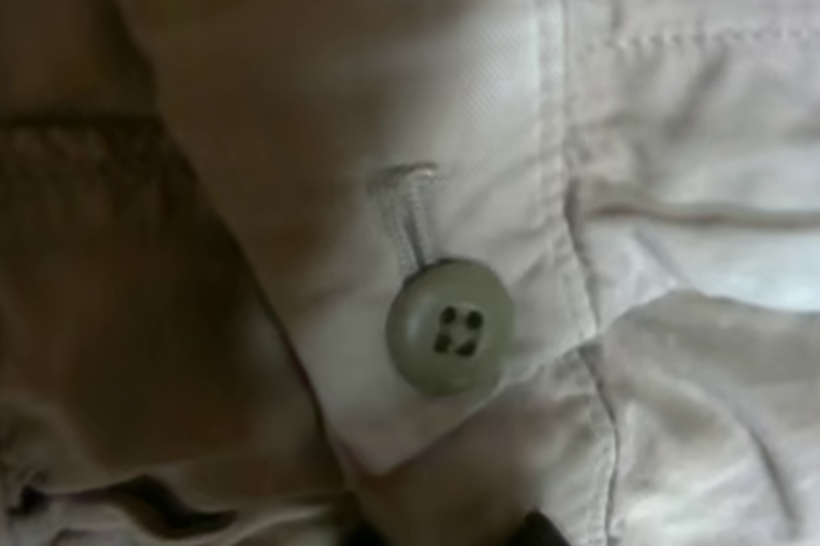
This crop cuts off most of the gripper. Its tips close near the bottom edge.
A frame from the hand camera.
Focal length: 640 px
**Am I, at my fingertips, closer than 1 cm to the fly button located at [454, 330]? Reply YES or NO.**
NO

